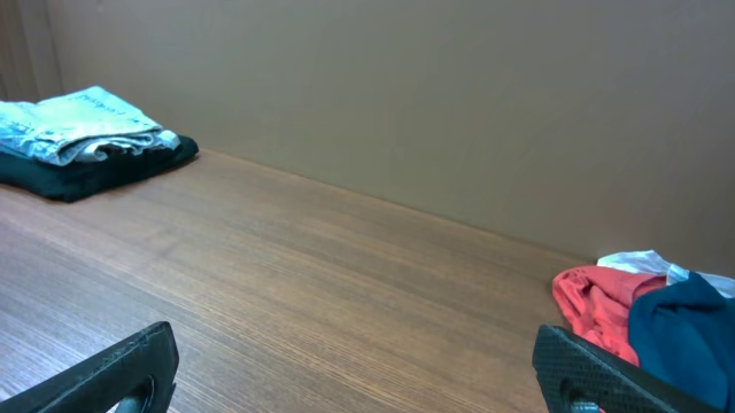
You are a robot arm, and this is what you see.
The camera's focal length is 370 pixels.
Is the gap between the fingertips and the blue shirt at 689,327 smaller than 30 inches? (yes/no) Yes.
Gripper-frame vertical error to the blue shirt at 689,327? 7.9 inches down.
